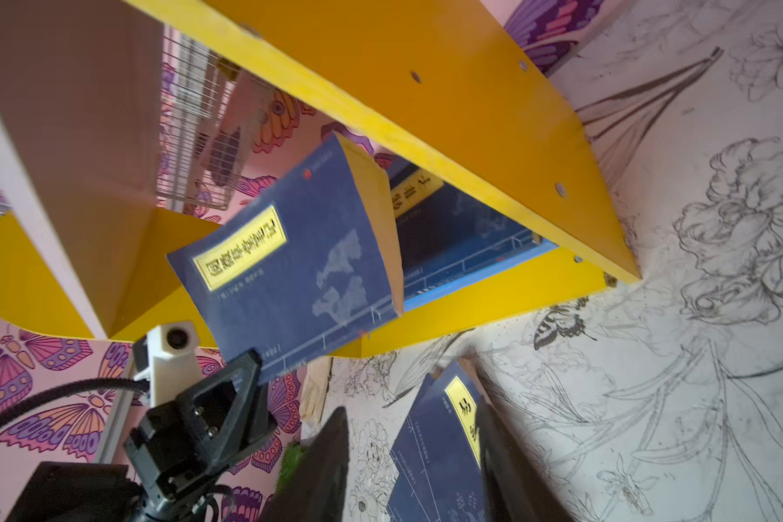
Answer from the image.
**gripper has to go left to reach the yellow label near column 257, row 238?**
Yes

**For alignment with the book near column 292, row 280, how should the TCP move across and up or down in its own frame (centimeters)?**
Left by 9 cm / down by 3 cm

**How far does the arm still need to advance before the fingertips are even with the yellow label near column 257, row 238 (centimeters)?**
Around 16 cm

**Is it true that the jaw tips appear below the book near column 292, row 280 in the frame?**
Yes

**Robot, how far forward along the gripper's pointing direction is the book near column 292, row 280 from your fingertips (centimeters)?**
Around 14 cm

